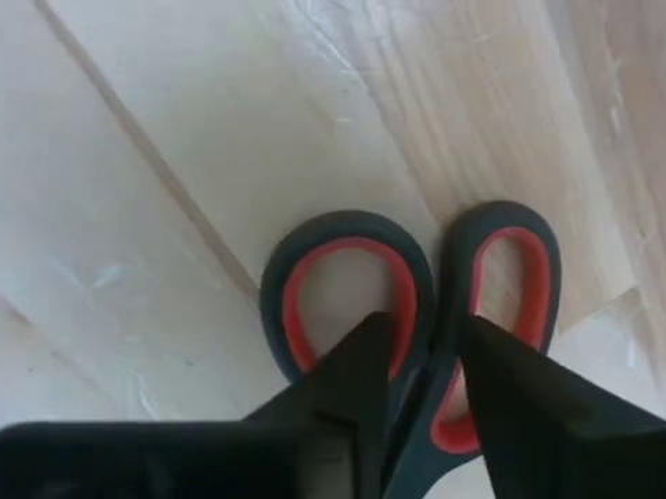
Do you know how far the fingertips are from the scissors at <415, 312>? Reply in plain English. I'd put it at 0.5 inches.
